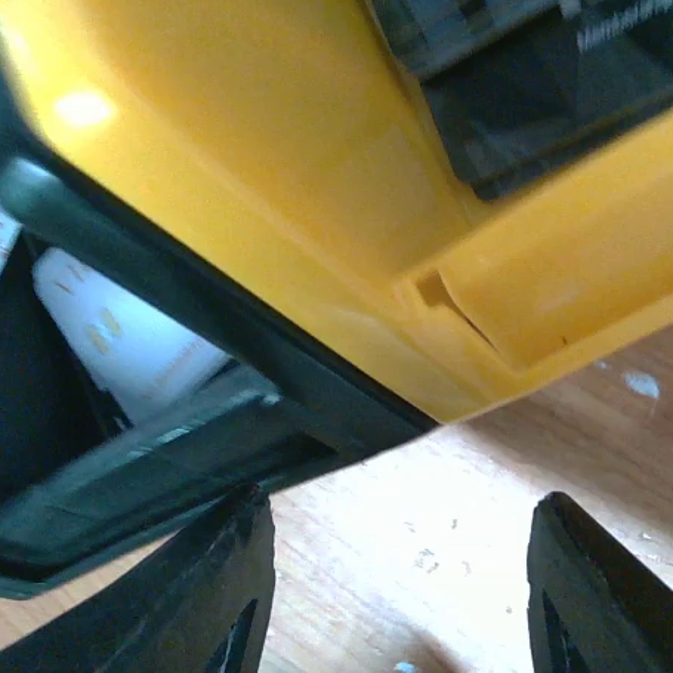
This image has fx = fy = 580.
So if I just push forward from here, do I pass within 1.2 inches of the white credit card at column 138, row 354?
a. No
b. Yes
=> a
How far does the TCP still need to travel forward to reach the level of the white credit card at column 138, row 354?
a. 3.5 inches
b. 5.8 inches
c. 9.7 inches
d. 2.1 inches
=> d
